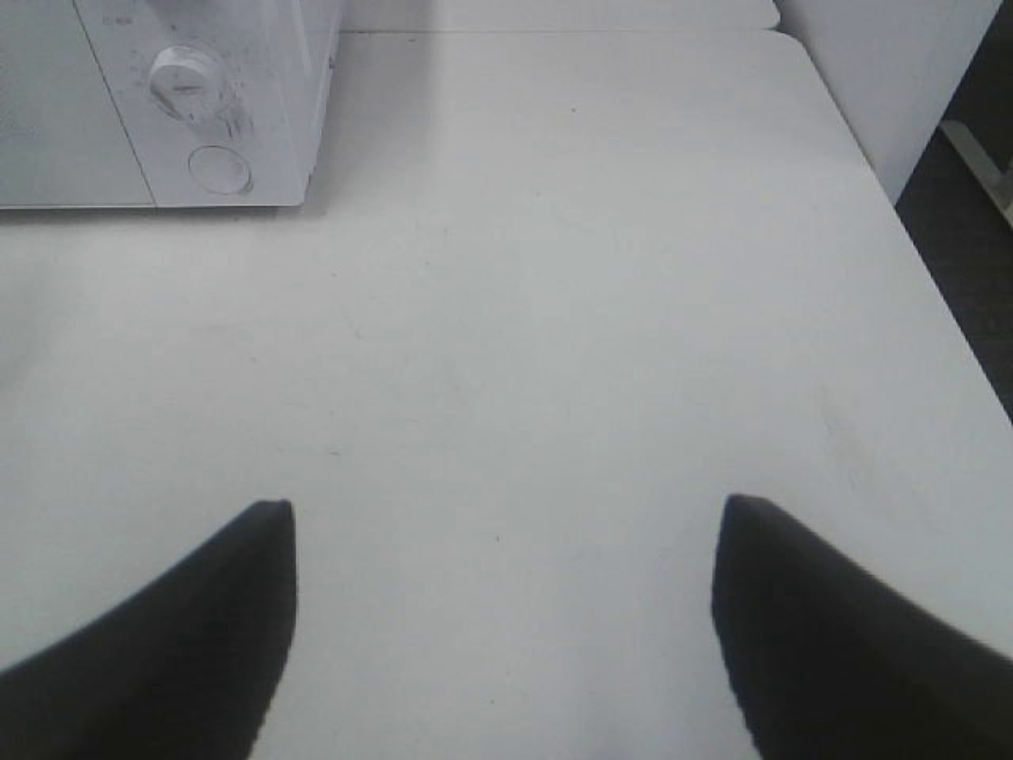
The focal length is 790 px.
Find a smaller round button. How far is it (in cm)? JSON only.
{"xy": [219, 170], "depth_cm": 48.3}
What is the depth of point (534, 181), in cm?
55.6
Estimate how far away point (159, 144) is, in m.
0.467
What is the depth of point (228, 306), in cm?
47.4
